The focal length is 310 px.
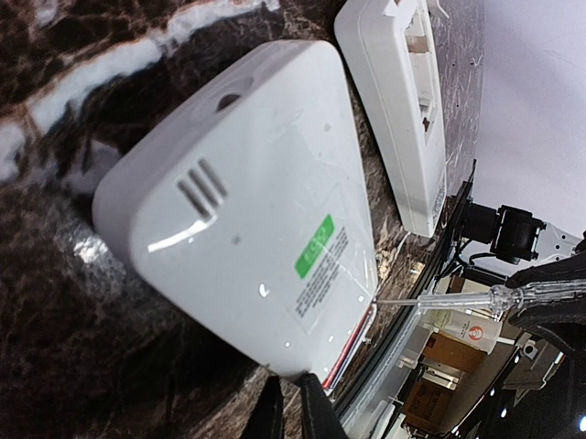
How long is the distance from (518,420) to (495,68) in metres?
5.097

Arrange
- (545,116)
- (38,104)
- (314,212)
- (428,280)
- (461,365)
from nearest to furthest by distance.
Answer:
(38,104) < (314,212) < (428,280) < (545,116) < (461,365)

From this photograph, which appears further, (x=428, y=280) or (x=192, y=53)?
(x=428, y=280)

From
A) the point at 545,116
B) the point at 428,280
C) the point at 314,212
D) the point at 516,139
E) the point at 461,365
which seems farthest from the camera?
the point at 461,365

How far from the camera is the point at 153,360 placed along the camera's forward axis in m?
0.062

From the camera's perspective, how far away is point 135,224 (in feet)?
0.112

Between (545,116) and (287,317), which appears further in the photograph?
(545,116)

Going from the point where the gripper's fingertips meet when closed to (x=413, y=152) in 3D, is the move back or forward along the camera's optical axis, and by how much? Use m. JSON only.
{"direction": "forward", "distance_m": 0.018}

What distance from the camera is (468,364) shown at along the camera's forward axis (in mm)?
4467

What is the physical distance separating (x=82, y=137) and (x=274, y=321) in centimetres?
5.1

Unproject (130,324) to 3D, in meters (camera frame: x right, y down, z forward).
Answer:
(-0.031, 0.021, 0.055)

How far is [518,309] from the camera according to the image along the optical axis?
0.110 metres

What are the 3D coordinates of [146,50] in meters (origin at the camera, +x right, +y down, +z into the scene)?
(-0.023, -0.028, 0.043)

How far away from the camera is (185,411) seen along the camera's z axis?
0.075m

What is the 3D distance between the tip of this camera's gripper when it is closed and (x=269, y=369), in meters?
0.028

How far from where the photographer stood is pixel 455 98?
25.7cm

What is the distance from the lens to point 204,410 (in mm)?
82

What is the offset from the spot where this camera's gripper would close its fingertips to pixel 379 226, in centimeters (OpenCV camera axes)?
(4.5, -5.1, 6.2)

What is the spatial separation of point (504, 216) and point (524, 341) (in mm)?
573

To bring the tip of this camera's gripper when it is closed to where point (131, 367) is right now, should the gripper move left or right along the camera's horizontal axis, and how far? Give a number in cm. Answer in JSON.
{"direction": "left", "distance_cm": 3.6}

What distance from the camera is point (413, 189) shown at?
0.447 feet

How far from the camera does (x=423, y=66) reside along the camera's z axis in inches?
3.99

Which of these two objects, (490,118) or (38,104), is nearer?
(38,104)

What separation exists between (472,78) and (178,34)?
0.417 metres

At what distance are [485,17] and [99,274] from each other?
27.43 inches

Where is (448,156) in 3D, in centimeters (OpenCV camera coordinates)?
(16.2, -6.4, 28.0)

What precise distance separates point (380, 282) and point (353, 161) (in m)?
0.133
